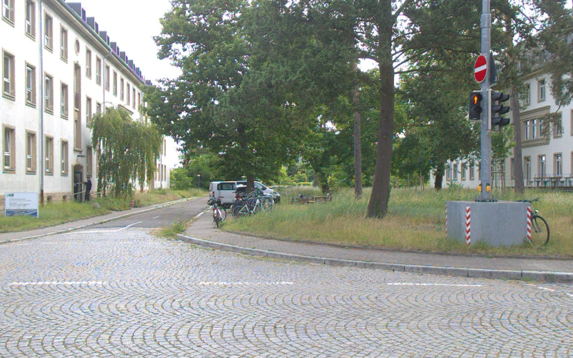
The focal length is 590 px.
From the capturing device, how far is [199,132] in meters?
32.2

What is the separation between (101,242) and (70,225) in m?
8.72

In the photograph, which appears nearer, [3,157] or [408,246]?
[408,246]

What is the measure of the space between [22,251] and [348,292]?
898cm

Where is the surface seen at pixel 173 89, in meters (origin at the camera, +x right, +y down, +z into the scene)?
(-6.26, -4.76, 32.79)

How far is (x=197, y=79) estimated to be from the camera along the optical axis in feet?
101

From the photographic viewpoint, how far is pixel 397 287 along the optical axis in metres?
8.95

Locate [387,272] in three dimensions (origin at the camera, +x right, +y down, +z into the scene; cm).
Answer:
(186, 163, 1095)

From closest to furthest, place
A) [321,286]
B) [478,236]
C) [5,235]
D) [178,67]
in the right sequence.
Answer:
[321,286] → [478,236] → [5,235] → [178,67]

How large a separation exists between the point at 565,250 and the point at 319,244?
18.0 feet

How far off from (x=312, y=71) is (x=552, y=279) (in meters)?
9.08

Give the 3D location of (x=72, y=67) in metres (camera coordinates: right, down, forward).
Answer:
(-14.35, -7.15, 39.49)

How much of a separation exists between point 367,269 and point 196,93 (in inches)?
810

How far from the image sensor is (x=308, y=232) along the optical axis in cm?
1638

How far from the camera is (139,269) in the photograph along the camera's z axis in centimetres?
1111

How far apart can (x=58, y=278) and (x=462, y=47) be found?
52.5 ft

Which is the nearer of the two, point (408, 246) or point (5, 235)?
point (408, 246)

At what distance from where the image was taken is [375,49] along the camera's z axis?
16765 millimetres

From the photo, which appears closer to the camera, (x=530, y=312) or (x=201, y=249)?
(x=530, y=312)

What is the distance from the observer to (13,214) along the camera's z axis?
77.1 feet

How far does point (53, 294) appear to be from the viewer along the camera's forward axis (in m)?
8.20

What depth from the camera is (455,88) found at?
907 inches

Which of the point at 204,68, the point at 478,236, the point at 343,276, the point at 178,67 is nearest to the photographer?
the point at 343,276
